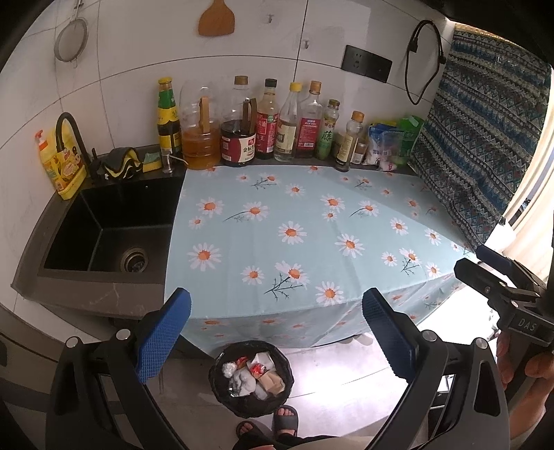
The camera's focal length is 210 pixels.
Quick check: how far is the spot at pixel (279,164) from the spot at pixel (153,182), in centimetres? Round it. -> Somewhere around 38 centimetres.
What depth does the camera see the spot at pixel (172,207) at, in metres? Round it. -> It's roughly 0.60 metres from the lens.
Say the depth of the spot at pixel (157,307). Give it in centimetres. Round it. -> Roughly 31 centimetres from the viewpoint.
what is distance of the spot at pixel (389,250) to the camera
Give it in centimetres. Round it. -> 45 centimetres from the camera.
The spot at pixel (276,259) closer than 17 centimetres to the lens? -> no
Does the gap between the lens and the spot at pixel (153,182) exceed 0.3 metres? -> yes
